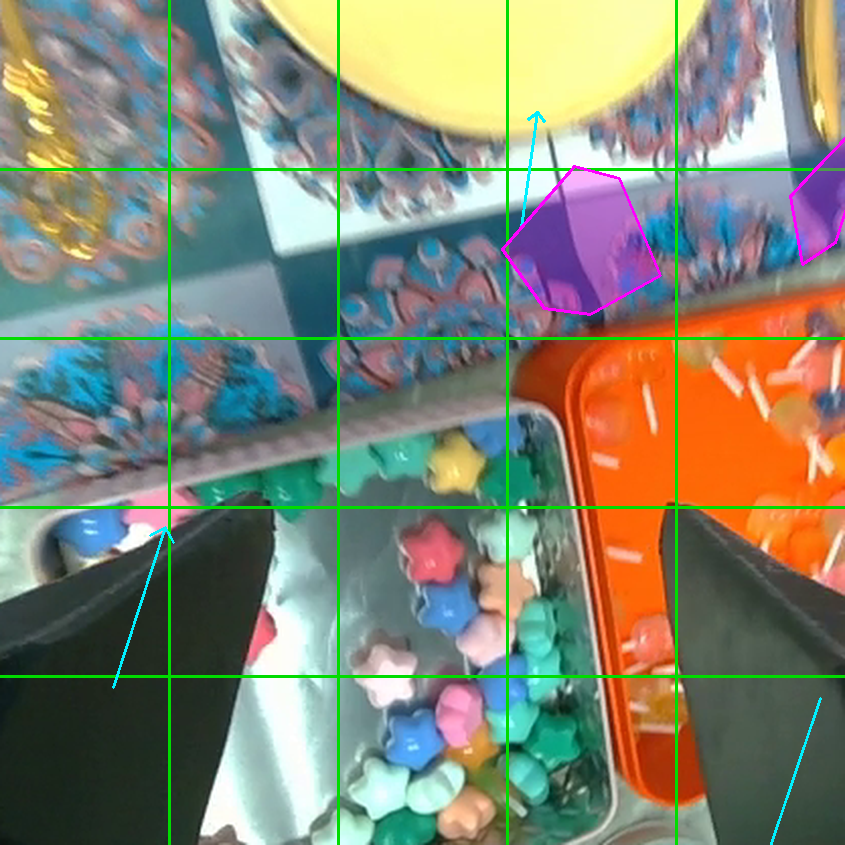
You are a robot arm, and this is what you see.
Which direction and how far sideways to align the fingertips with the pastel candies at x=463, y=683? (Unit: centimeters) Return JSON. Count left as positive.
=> {"left_cm": 0.8}
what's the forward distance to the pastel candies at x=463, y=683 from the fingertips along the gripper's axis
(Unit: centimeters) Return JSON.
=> {"result_cm": 4.0}
